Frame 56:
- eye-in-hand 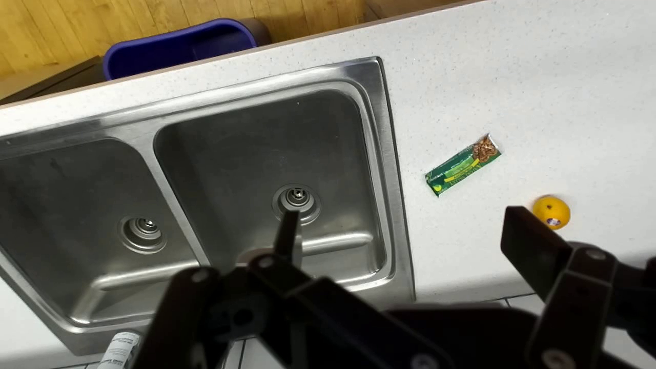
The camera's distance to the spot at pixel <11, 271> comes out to 0.766 m.
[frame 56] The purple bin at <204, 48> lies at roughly 0.914 m from the camera.
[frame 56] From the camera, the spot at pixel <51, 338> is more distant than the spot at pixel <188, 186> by 0.142 m.
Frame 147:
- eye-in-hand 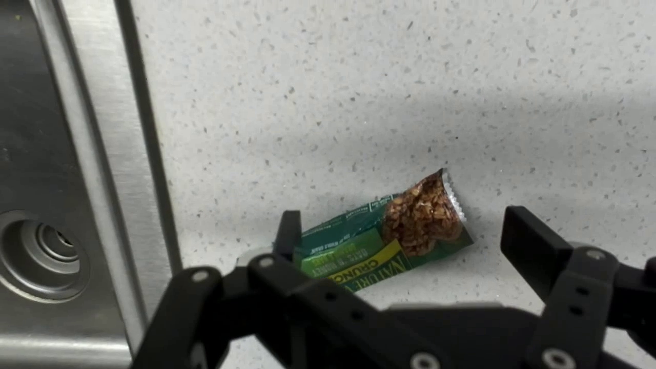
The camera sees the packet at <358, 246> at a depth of 0.194 m.
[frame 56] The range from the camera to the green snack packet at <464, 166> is 0.658 m.
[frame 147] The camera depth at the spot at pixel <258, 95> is 0.191 m.
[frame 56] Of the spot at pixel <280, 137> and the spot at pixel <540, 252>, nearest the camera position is the spot at pixel <540, 252>.
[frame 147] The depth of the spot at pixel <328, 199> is 0.212 m.
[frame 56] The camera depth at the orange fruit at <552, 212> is 0.688 m.
